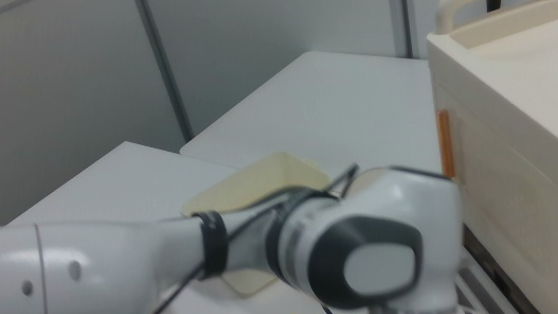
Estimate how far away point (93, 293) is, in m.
0.449
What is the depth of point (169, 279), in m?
0.583
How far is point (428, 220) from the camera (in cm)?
59.0
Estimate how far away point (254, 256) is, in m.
0.645
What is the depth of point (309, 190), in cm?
66.3
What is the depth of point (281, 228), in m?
0.607
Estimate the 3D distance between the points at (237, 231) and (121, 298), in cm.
18.7
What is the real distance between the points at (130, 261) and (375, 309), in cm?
26.1
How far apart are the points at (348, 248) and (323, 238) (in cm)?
2.4
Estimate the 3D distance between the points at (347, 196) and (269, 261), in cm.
10.4
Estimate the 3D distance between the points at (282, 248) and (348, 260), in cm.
7.8
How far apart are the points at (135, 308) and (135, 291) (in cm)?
1.3
